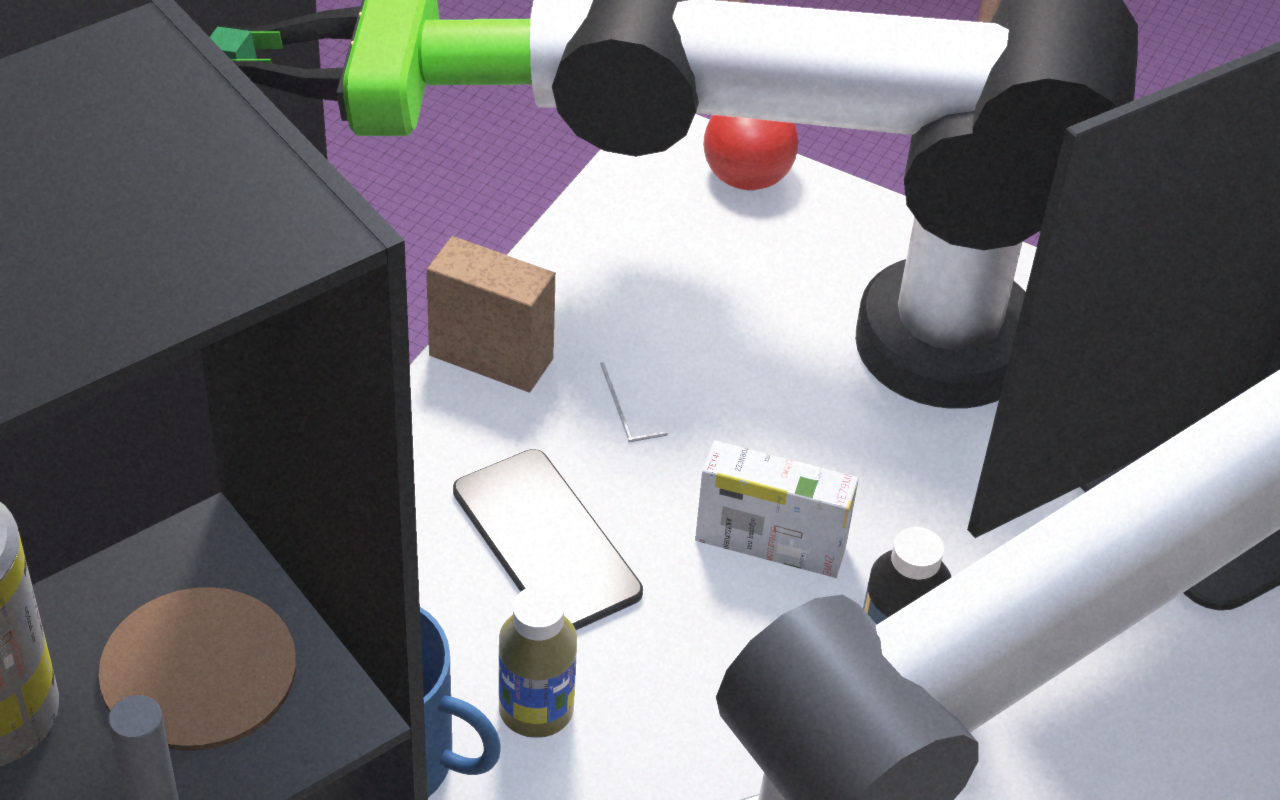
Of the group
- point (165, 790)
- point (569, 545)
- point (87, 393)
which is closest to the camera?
point (87, 393)

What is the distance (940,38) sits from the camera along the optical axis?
1.402 metres

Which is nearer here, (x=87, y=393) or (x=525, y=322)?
(x=87, y=393)

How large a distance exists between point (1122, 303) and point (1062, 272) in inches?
3.01

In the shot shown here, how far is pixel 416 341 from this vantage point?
2.883m

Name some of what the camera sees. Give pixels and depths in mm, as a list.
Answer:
- box [775,508]: 1410 mm
- hex key [621,412]: 1529 mm

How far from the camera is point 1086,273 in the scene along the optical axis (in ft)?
3.972

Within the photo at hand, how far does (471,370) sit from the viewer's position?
1551mm

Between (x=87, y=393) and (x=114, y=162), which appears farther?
(x=114, y=162)

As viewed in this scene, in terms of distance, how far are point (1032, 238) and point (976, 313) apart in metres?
1.600

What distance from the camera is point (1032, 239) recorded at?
10.087 ft

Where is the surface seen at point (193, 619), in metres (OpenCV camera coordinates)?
(-0.206, 0.101, 1.017)

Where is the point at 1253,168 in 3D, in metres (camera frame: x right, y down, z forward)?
(0.344, -0.130, 1.236)

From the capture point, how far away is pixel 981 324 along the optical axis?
1.526 m

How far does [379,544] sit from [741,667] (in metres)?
0.173

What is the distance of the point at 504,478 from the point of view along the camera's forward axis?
1476mm

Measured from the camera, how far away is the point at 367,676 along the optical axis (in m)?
1.005

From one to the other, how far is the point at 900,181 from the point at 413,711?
2.263 metres
